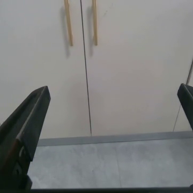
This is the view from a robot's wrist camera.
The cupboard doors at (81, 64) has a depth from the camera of 64.3 cm.
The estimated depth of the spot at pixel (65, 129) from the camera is 84.2 cm.
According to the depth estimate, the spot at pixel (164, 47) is 62.3 cm from the camera.
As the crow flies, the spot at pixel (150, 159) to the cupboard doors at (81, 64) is 62.2 cm.
